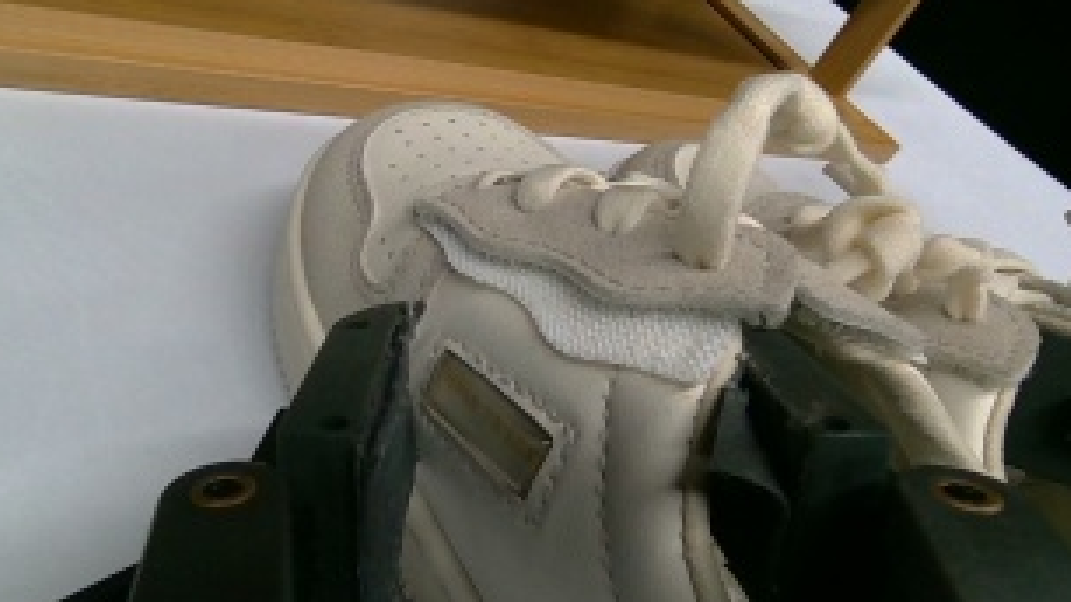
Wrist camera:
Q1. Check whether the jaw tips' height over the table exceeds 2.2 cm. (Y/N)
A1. Y.

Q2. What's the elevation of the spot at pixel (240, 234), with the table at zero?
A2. It's 0.0 cm up.

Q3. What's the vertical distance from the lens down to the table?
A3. It's 11.5 cm up.

